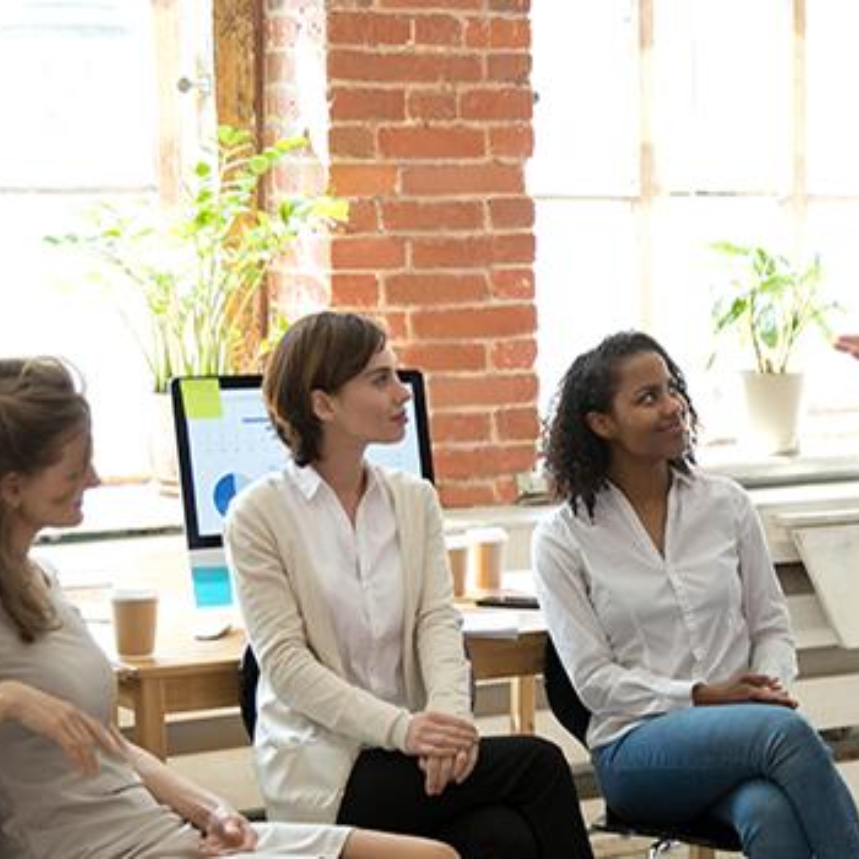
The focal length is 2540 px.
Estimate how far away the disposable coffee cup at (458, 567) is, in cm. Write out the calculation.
Endpoints: (455, 536), (462, 598)
Real size ≈ 11.4 cm
Size in the image = √((462 − 455)² + (598 − 536)²) = 62 px
Depth = focal length × real size / size in the image = 2540 × 11.4 / 62 = 467.0 cm
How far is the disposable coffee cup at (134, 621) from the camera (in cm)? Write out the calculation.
Endpoints: (134, 590), (134, 659)
Real size ≈ 10.7 cm
Size in the image = 659 − 590 = 69 px
Depth = focal length × real size / size in the image = 2540 × 10.7 / 69 = 393.9 cm
